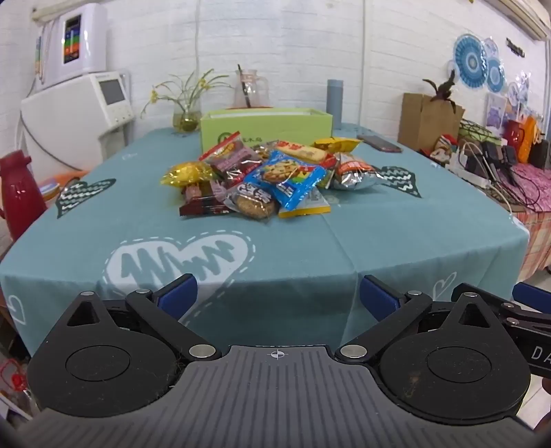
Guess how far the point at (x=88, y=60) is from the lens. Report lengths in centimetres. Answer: Approx. 56.0 centimetres
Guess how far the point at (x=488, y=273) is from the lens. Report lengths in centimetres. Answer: Approx. 28.0 centimetres
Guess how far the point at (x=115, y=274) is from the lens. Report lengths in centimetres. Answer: Approx. 21.1 centimetres
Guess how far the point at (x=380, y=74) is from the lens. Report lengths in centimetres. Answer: Approx. 91.5 centimetres
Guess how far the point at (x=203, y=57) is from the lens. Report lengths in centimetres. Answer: Approx. 80.7 centimetres
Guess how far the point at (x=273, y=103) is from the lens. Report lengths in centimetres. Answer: Approx. 93.9 centimetres
